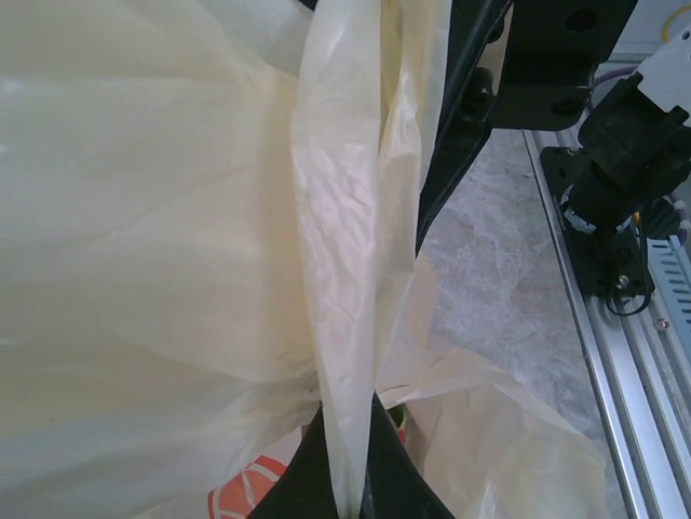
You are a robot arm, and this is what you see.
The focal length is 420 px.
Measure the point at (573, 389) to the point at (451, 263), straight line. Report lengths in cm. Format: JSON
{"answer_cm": 15.5}

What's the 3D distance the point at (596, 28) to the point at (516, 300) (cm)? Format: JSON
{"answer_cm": 33.3}

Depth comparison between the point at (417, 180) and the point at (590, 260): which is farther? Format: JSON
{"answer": "point at (590, 260)"}

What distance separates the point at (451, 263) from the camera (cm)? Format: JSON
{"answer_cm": 42.9}

